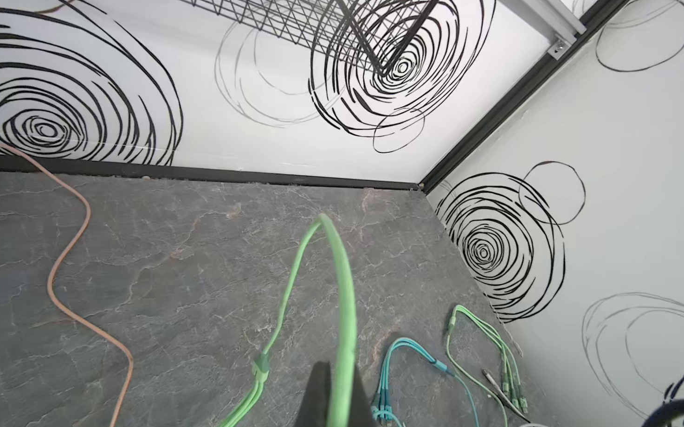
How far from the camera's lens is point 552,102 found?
2.061 feet

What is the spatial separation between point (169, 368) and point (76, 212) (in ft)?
0.67

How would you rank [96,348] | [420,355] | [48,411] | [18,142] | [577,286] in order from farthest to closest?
[577,286]
[420,355]
[18,142]
[96,348]
[48,411]

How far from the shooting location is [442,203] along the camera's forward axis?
2.720 ft

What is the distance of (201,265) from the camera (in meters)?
0.40

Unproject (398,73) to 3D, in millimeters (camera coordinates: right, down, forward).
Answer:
(97, -225, 524)

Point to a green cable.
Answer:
(343, 299)

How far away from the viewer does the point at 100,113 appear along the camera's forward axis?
386 mm

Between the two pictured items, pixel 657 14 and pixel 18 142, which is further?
pixel 657 14

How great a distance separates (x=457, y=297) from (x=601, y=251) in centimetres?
26.4

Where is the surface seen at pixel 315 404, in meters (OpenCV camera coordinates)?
(-0.006, 0.042, 0.075)

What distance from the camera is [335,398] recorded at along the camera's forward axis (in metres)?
0.08

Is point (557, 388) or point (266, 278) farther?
point (557, 388)

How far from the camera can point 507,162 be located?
700 mm

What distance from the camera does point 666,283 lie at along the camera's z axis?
0.52 metres

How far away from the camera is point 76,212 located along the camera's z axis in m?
0.36

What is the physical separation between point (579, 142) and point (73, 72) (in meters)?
0.80

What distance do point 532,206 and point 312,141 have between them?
1.575 ft
